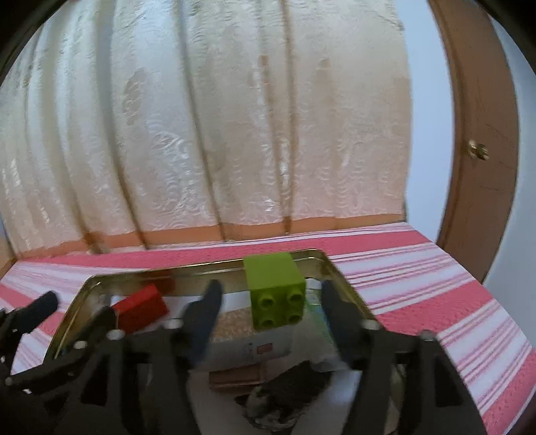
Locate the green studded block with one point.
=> x=275, y=288
